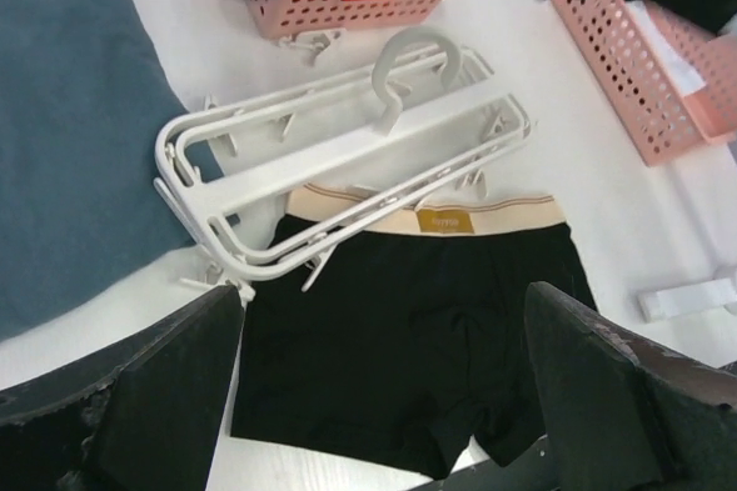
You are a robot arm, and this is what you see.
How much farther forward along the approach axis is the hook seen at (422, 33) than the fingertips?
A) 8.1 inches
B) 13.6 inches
B)
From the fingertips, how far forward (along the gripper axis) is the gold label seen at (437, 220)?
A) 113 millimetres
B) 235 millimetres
B)
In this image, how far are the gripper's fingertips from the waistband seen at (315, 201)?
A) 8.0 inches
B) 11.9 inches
B)
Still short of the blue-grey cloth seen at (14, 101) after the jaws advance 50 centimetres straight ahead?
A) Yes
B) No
B)
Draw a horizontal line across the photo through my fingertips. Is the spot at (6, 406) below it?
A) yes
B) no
A)
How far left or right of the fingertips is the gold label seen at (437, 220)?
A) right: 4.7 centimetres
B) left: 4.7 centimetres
A)
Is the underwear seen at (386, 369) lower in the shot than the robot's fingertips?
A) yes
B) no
A)
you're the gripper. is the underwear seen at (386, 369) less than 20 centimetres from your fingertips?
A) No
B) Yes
A)
